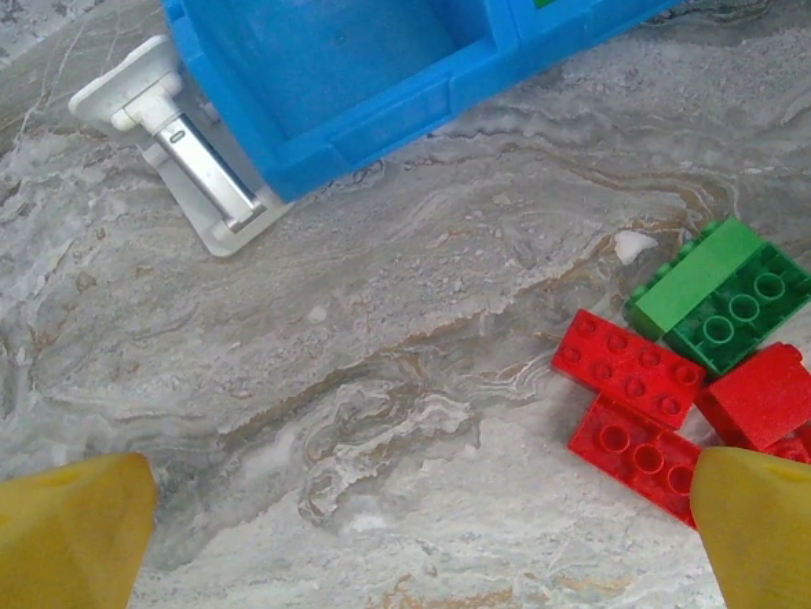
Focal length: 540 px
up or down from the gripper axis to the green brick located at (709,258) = down
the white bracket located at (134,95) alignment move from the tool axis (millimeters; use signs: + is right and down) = (-151, -37)
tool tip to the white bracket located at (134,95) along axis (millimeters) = 228
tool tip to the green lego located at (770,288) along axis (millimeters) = 160
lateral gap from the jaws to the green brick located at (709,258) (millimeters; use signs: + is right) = 136
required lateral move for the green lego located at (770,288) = right
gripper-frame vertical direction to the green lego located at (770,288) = down
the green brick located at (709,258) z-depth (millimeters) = 250
